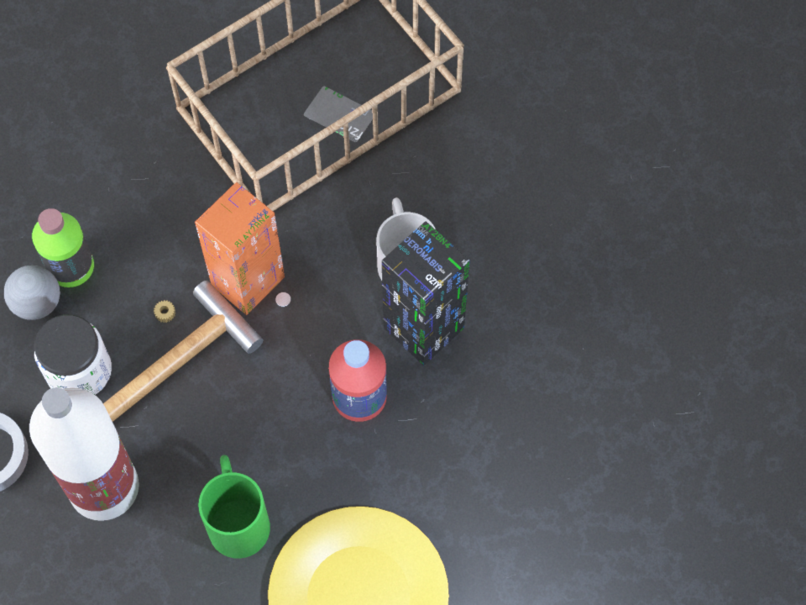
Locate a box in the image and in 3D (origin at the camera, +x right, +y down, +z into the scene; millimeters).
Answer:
[241,248], at (-195, -65, 2017)

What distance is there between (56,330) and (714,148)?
0.910m

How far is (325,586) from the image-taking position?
2032 millimetres

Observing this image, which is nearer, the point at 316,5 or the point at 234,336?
the point at 234,336

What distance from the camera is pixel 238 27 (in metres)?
2.222

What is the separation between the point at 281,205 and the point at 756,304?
0.639 m

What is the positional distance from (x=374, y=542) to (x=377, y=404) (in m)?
0.171

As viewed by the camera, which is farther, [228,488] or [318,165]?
[318,165]

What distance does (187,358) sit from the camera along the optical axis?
2.137m

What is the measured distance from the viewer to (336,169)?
7.398ft

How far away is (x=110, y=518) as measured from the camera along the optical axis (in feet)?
6.789

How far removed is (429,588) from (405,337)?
319mm

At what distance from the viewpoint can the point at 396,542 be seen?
204.8 centimetres

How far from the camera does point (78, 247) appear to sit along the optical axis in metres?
2.122

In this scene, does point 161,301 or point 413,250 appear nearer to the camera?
point 413,250

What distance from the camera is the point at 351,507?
2.058 m

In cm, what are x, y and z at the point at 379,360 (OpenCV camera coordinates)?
(-2.9, 7.1, 203.0)

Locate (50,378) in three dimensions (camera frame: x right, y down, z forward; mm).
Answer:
(-436, 94, 2070)

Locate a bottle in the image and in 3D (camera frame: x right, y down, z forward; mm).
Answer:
(358, 380), at (-54, 94, 2016)
